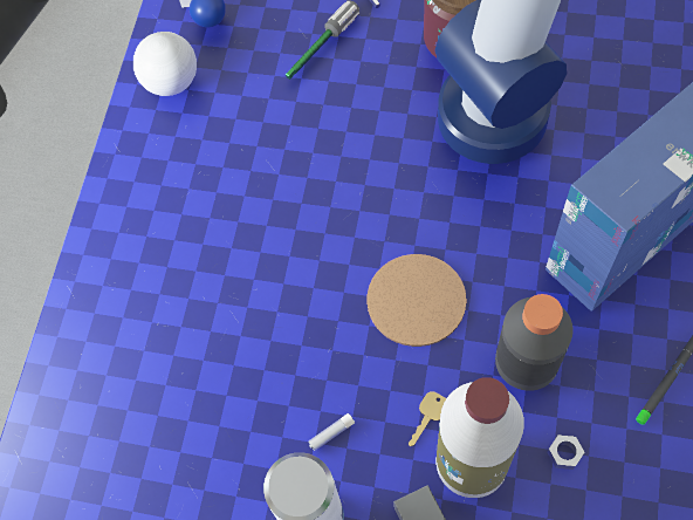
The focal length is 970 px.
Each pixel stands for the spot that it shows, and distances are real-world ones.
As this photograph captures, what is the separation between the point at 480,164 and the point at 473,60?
0.13 m

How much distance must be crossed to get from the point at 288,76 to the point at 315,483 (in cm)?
47.4

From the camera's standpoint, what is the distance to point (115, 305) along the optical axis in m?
0.94

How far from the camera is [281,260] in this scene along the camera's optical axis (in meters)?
0.95

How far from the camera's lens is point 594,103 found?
3.306 feet

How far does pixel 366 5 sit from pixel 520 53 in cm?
27.1

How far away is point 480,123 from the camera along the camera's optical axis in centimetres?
96.3

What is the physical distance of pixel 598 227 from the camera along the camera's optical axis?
0.80 m

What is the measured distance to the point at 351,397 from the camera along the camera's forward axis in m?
0.89

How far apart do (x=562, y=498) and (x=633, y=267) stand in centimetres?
21.8

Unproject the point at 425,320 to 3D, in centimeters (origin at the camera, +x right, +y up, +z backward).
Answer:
(7.4, -5.6, -91.5)

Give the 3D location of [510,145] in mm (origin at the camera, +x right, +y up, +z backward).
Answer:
(159, 111, -955)

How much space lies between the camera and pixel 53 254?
1924 millimetres

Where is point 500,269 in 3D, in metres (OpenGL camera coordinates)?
(0.146, -0.010, -0.936)

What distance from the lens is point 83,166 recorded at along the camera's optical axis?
200.7 centimetres

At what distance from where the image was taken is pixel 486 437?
708 millimetres

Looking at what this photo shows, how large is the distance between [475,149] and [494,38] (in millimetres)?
137
